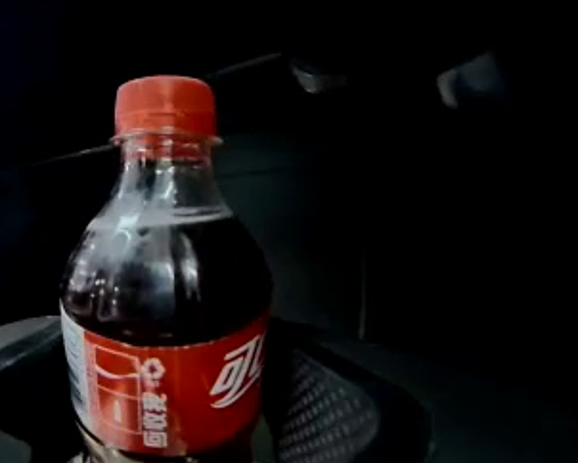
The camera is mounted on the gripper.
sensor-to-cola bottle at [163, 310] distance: 6 cm.
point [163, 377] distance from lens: 6 cm.
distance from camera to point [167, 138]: 7 cm.
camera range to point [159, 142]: 7 cm.
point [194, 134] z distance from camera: 7 cm.
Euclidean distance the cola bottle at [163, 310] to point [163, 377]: 2 cm.
